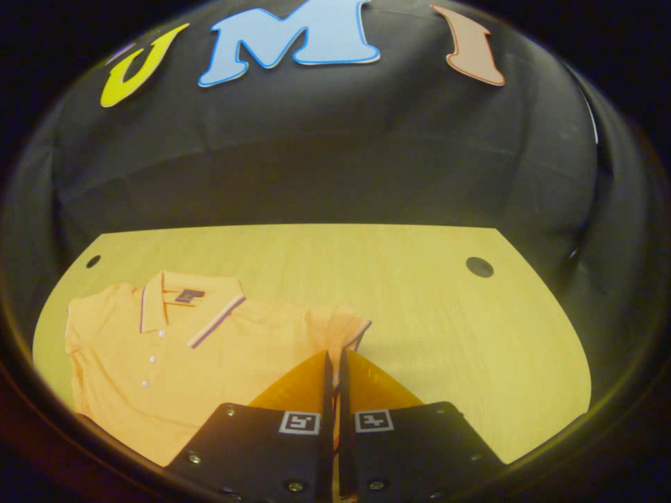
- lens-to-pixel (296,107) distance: 31.0 cm
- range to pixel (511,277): 28.4 cm
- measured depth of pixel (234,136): 33.4 cm
